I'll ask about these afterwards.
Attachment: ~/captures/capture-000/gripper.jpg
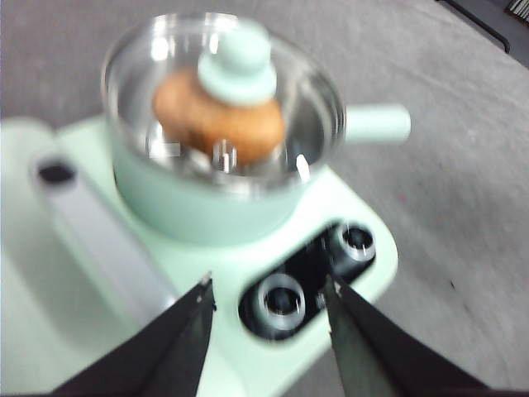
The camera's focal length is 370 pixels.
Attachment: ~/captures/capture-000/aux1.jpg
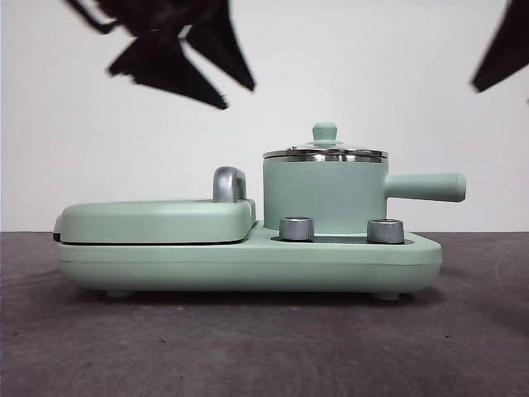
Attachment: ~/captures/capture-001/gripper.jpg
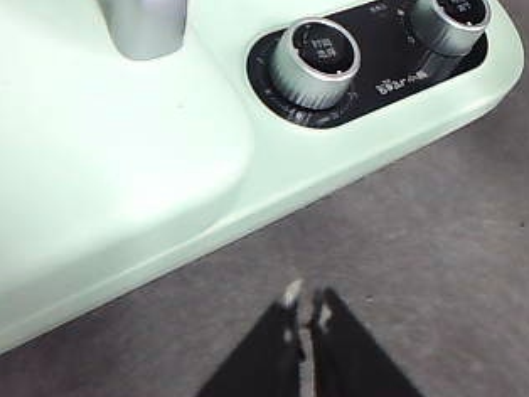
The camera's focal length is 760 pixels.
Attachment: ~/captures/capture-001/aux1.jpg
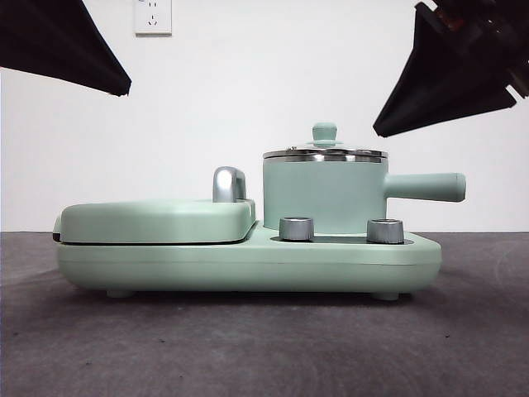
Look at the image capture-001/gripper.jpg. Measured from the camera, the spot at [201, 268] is 324 mm away.
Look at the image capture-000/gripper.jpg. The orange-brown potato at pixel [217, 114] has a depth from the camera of 250 mm.
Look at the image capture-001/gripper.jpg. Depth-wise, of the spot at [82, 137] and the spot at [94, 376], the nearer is the spot at [82, 137].
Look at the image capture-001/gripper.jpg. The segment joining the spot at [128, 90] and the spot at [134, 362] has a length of 110 mm.
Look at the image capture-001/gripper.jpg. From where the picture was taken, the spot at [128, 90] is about 245 mm away.
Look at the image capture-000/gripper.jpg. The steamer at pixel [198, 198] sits 219 mm from the camera.
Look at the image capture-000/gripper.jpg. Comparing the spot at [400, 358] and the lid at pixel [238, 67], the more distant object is the lid at pixel [238, 67].
